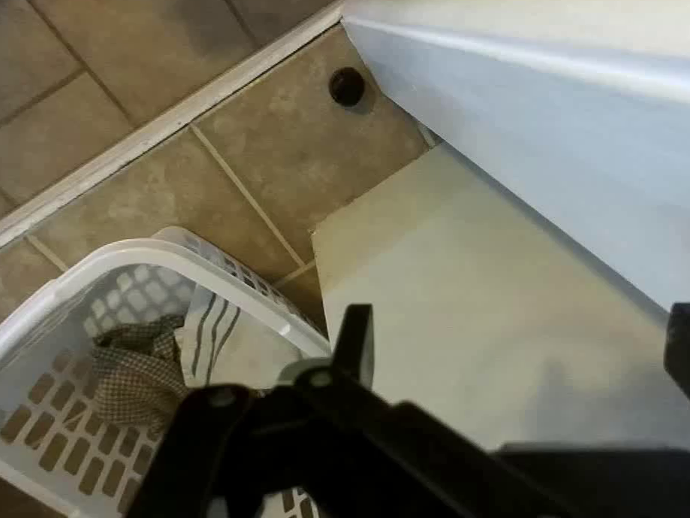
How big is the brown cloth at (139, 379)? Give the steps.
Real size ~ 16.4 cm
Endpoints: (136, 324), (143, 426)
Size in pixels = sqrt((143 - 136)**2 + (426 - 324)**2) = 102 px
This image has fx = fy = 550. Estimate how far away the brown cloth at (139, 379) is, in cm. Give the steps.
Distance = focal length * real size / size in pixels = 550 * 16.4 / 102 = 88.4 cm
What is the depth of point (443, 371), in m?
0.483
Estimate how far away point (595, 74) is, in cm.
17.2
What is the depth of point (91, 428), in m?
0.826
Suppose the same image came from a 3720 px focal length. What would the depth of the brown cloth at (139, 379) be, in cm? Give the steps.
Distance = focal length * real size / size in pixels = 3720 * 16.4 / 102 = 598.1 cm
